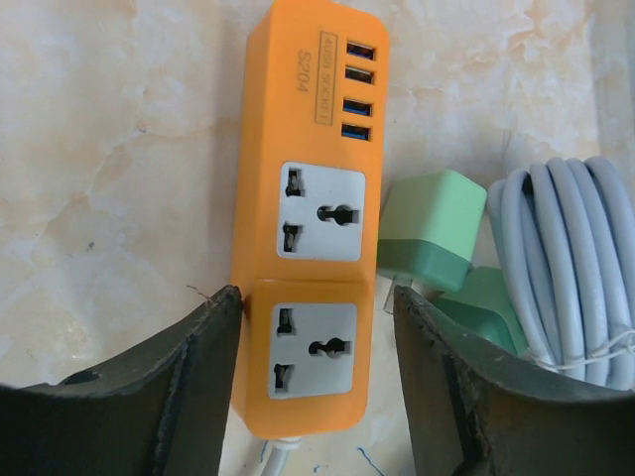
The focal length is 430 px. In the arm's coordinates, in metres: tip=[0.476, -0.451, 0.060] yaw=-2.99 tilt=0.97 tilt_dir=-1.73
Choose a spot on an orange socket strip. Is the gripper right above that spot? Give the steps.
Orange socket strip: at (317, 61)
Where the gripper would land: (311, 292)
Gap right in the image ≈ 0.001 m
Gap up in the image ≈ 0.083 m
Image right, in the arm's axes = (cos(yaw), sin(yaw)) = (cos(-2.99), sin(-2.99)) = (-0.989, -0.151)
Image up, in the arm's axes = (-sin(yaw), cos(yaw)) = (0.151, -0.989)
Move = gap right · image right + gap up · image up = 0.001 · (-0.989, -0.151) + 0.083 · (0.151, -0.989) = (0.012, -0.082) m
Goal = tip + move = (0.476, -0.451) + (0.012, -0.082) = (0.488, -0.533) m
Length of the move = √(0.012² + (-0.082)²) = 0.083 m
Lined up (within 0.02 m)? 0.083 ≥ 0.02, so no
